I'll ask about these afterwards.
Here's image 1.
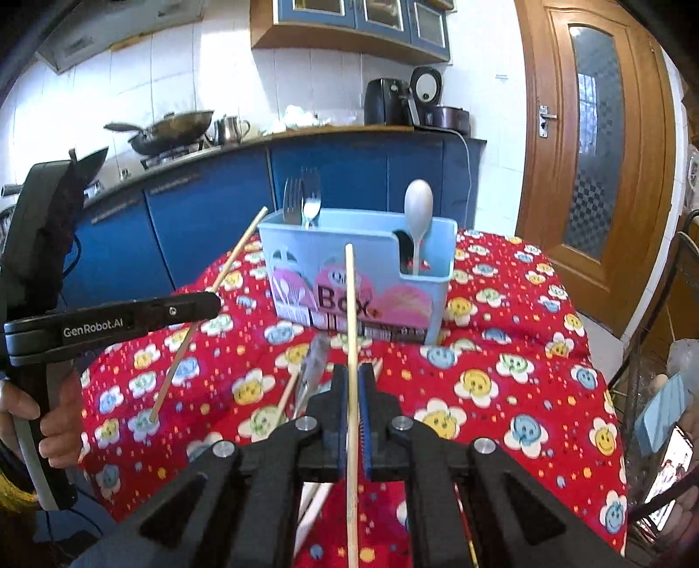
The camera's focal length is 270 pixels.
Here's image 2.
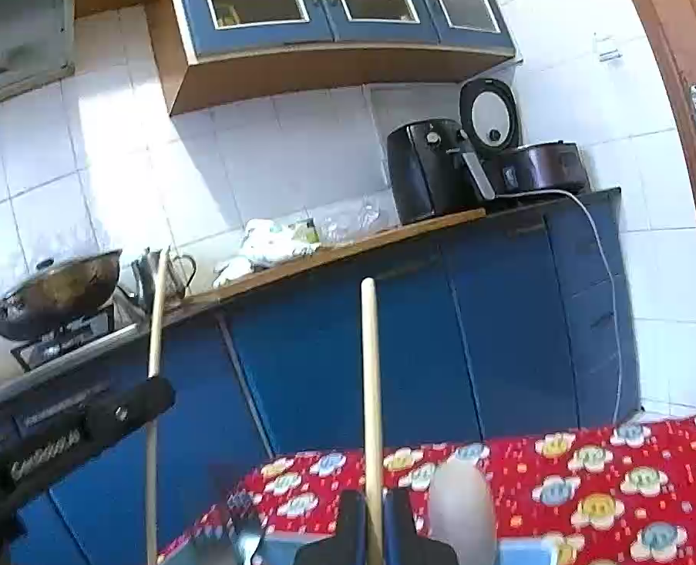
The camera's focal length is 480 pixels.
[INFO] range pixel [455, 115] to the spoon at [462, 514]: 172.1 cm
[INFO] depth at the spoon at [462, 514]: 15.9 cm
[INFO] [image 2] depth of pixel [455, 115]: 167.9 cm
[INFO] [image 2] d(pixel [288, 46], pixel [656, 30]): 101.5 cm
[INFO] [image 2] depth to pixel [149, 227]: 117.6 cm
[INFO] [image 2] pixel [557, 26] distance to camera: 130.2 cm
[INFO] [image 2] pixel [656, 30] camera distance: 101.2 cm
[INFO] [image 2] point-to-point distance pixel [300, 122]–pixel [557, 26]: 90.5 cm
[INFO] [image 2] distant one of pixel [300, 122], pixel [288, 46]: pixel [300, 122]
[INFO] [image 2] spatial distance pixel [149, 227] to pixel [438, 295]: 76.1 cm
